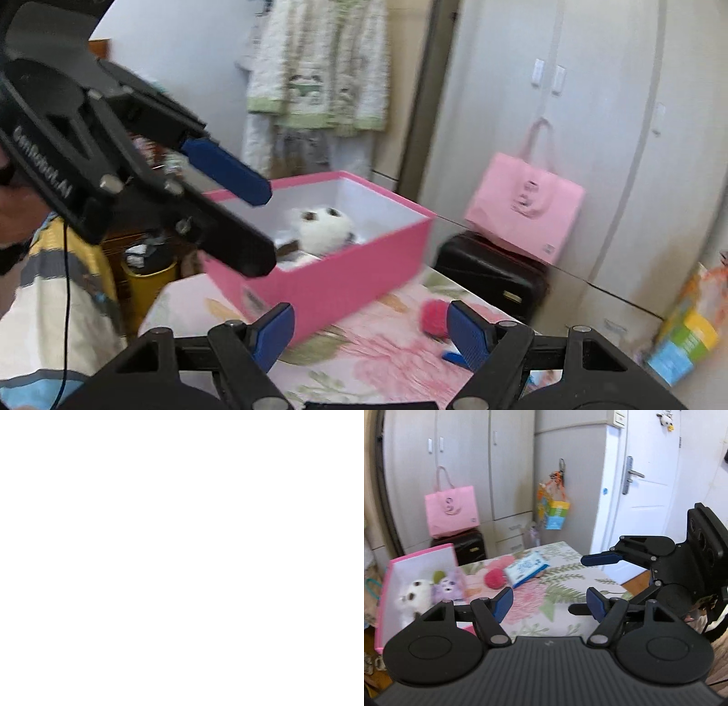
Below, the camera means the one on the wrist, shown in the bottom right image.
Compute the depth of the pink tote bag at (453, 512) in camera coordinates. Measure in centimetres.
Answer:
86 centimetres
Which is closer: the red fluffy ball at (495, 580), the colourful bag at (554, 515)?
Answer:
the red fluffy ball
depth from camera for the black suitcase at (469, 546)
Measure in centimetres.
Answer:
91 centimetres
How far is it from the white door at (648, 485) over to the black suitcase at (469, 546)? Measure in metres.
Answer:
1.20 metres
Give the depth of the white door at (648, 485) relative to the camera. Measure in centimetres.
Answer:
92 centimetres
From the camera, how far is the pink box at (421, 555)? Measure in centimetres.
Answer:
37 centimetres
